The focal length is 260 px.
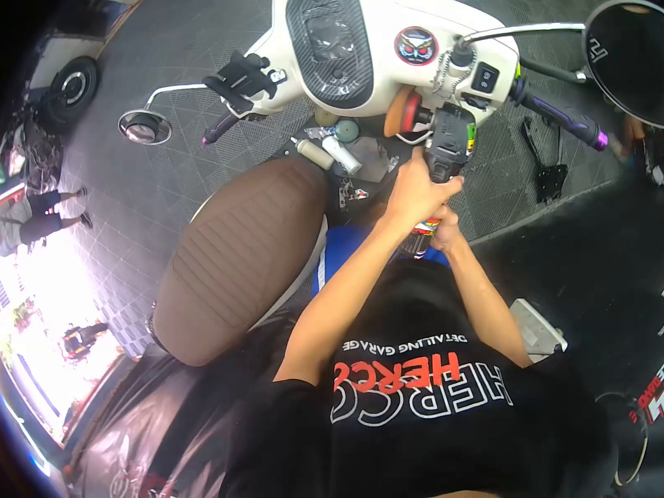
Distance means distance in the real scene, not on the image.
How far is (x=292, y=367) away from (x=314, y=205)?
454 mm

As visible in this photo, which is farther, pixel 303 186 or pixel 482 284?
pixel 303 186

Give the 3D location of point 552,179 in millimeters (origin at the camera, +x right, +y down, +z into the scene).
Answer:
(1250, -425, 1025)

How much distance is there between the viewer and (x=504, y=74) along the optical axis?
167 mm

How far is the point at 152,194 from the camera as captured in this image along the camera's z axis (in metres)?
1.49

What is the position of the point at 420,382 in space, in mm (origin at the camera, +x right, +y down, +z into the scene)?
(92, 146, 239)

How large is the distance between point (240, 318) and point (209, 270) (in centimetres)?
15.6

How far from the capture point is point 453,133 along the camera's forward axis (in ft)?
0.98

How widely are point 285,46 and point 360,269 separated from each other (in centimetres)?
32.2

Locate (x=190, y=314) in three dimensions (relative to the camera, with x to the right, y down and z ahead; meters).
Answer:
(-0.418, 0.184, 0.645)

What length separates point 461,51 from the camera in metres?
0.17

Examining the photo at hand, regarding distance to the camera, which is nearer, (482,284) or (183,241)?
(482,284)

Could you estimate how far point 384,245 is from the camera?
347 mm

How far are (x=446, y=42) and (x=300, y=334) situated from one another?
1.320 ft

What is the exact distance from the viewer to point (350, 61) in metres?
0.24

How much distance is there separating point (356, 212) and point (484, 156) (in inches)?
31.59

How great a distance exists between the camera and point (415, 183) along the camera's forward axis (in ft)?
1.12

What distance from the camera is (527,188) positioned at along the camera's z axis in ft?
3.64

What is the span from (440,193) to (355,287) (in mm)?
183

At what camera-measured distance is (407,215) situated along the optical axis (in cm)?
34.1
